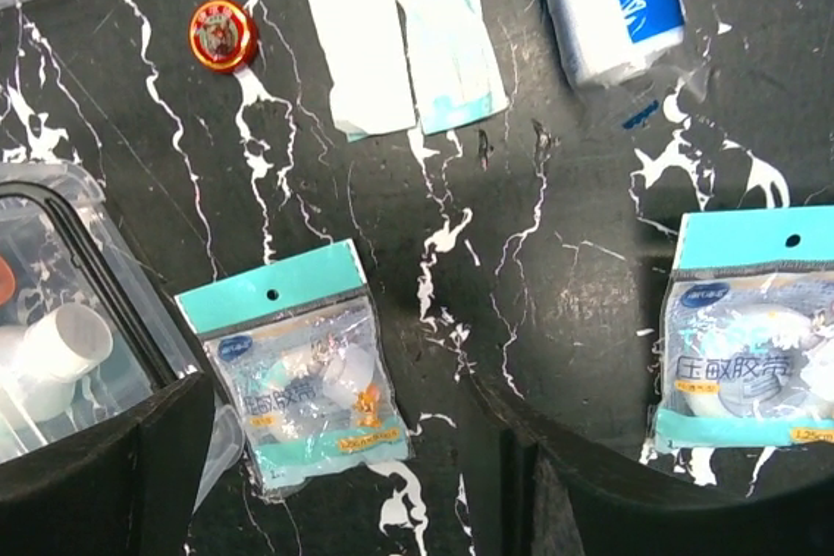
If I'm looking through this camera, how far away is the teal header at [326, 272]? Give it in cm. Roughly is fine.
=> About 24 centimetres.
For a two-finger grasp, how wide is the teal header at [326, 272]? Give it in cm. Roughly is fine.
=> About 2 centimetres.
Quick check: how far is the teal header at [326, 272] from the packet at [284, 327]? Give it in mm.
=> About 31 millimetres.
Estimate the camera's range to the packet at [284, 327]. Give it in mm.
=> About 245 millimetres.
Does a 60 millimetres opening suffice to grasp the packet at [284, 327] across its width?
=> No.
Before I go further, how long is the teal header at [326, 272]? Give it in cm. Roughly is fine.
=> About 8 centimetres.
